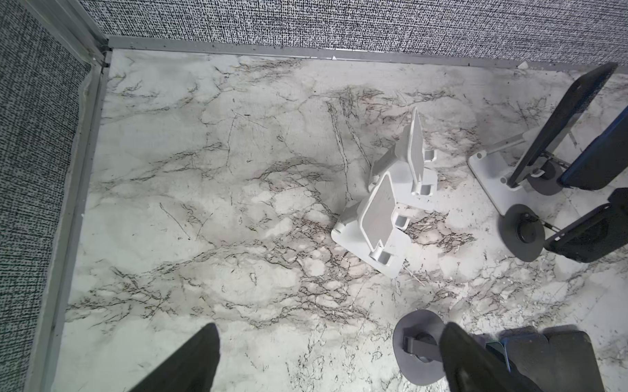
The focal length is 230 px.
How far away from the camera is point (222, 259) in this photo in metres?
0.31

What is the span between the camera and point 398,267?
31.6cm

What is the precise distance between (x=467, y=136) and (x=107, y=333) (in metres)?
0.59

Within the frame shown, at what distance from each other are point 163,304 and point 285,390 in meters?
0.18

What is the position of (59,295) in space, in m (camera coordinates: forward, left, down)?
(0.287, 0.297, 0.110)

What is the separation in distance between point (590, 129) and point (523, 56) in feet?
0.64

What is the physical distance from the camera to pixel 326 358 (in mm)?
284

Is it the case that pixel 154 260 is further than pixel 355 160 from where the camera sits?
No

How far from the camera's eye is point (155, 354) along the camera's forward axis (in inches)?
10.82

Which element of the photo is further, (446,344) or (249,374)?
(249,374)

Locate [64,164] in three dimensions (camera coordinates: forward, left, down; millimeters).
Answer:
(378, 376, -43)

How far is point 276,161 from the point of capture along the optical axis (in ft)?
1.17

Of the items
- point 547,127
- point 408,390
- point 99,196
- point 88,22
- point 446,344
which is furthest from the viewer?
point 88,22

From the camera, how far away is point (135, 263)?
302 millimetres

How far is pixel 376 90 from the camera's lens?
1.352 ft

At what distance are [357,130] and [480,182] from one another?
0.737 feet

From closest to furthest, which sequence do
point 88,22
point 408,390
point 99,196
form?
point 408,390 → point 99,196 → point 88,22

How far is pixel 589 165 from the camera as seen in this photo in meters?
0.31

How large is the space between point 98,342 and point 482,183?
0.57m

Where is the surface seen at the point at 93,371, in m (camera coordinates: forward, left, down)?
(0.267, 0.245, 0.183)

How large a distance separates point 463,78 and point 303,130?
1.100 ft

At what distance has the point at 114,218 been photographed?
12.44 inches

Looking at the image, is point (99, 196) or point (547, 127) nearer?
point (547, 127)
